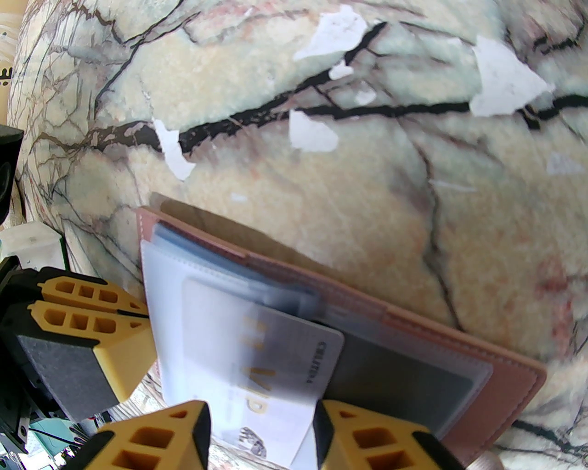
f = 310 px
Question: How does the arm need to move the fingertips, in the gripper frame, to reach the grey-white card seen at (284, 349)?
Answer: right 4 millimeters, then up 12 millimeters, then forward 8 millimeters

Question: I'm aiming for the dark card seen at (404, 385): left or right from here?
Answer: right

